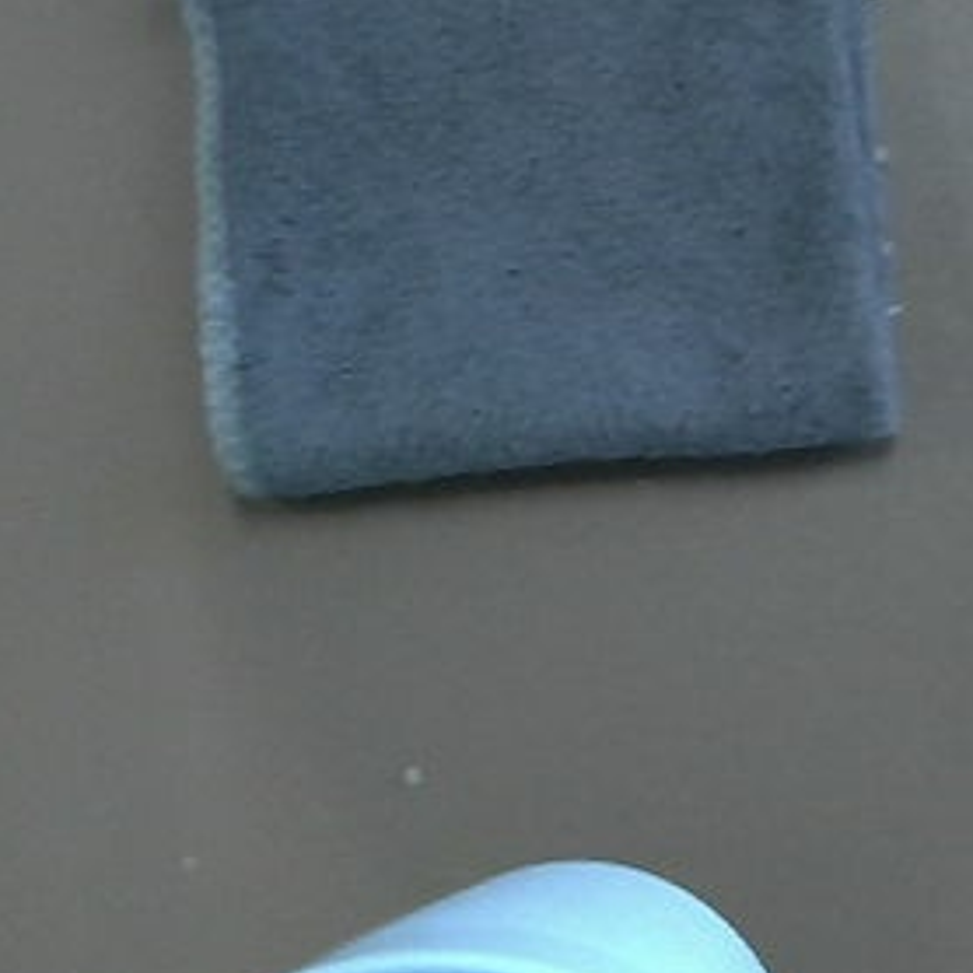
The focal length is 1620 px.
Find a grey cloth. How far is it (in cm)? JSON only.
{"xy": [533, 103], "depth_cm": 29.6}
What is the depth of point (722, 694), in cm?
28.5
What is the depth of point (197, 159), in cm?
31.4
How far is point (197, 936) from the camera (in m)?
0.292
